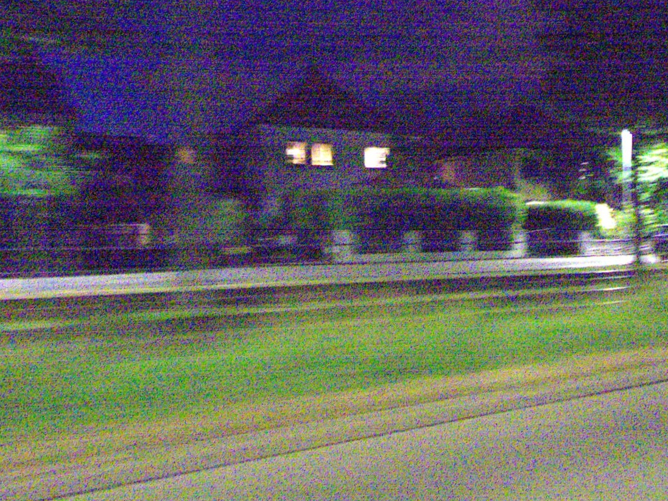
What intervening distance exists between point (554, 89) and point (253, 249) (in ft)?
41.5

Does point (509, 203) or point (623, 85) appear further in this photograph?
point (509, 203)

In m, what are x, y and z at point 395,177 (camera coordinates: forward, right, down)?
(24.51, 2.54, -2.89)

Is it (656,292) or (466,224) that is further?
(466,224)

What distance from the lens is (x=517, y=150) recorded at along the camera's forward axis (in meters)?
38.3

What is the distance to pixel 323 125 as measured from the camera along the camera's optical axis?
32.7 metres

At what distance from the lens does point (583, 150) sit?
34464 mm

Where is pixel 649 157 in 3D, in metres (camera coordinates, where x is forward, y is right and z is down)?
(29.67, 16.65, -4.66)

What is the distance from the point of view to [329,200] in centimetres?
2380

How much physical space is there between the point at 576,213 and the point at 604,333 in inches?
884

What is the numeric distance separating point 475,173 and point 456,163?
2540 mm

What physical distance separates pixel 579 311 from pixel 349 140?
2774 cm

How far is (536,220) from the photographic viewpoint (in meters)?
28.6

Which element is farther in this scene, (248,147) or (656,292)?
(248,147)

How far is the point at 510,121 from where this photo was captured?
4068 centimetres

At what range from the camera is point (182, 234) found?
367 inches

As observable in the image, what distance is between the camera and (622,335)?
20.6ft

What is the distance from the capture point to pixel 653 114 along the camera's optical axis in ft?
66.2

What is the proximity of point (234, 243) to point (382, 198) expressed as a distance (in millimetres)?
5725

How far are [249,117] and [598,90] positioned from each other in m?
17.7

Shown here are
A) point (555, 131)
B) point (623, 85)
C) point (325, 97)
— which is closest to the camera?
point (623, 85)

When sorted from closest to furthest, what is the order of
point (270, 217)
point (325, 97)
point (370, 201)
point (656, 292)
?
1. point (656, 292)
2. point (370, 201)
3. point (270, 217)
4. point (325, 97)

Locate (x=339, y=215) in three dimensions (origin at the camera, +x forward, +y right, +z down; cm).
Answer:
(2296, 24, -127)
